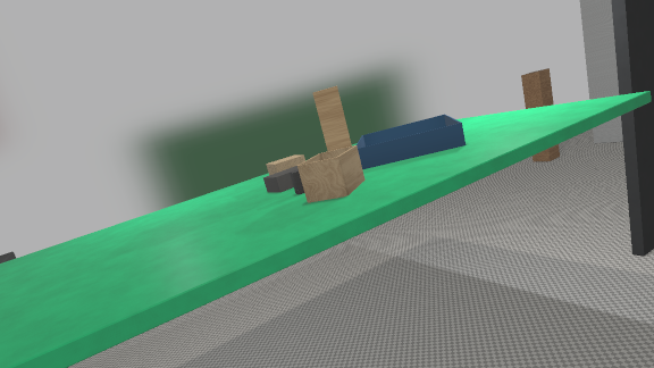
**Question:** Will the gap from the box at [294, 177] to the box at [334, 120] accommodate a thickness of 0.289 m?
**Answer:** No.

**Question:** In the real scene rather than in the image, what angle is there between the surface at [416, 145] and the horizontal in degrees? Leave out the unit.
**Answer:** 90

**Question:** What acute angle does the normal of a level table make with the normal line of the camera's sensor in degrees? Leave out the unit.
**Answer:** 80

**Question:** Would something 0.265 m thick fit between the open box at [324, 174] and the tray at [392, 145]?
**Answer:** No.

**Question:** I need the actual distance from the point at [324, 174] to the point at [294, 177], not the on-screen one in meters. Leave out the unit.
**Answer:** 0.158

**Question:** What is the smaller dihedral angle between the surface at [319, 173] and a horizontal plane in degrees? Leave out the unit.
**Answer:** 90

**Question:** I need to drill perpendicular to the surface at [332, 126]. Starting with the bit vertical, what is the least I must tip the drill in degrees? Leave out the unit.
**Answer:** 90

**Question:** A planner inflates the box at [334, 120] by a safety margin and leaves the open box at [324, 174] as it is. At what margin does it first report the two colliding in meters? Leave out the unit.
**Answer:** 0.141

